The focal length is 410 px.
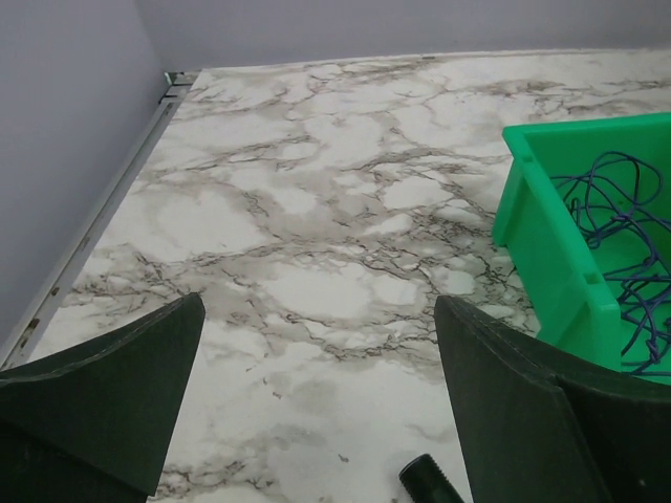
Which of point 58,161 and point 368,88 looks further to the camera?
point 368,88

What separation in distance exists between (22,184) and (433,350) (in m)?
0.356

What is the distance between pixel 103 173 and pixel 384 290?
0.341 metres

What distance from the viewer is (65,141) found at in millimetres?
389

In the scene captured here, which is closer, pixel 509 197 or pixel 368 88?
pixel 509 197

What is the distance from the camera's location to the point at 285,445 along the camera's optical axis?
0.227 metres

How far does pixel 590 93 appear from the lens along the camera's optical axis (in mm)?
431

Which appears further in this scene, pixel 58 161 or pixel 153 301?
pixel 58 161

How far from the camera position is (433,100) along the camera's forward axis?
445 mm

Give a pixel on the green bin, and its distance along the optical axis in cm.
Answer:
(545,253), 24.4 cm

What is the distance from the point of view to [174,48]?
548 millimetres

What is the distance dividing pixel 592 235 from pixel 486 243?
0.075 m

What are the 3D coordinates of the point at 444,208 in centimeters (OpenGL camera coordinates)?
(8.7, 4.0, -33.7)

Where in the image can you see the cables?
(623, 221)

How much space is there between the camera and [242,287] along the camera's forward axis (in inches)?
11.83

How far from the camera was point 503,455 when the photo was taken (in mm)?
98

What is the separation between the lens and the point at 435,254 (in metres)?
0.307

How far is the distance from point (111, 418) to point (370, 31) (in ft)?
1.767

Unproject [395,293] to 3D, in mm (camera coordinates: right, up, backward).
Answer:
(40, -26, -287)
